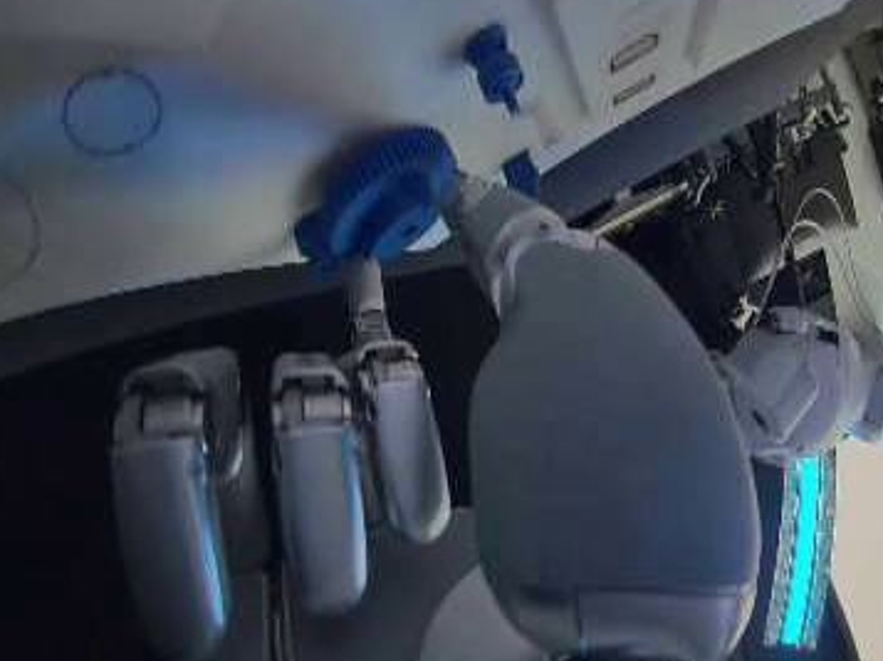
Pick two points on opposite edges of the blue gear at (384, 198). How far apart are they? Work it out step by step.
True size ~ 7.2 cm
Opposite edges: (318, 265), (444, 139)
Apparent size = sqrt((444 - 318)**2 + (265 - 139)**2) = 178 px
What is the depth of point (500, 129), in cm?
15.1
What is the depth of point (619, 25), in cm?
9.1
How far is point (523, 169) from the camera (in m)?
0.186
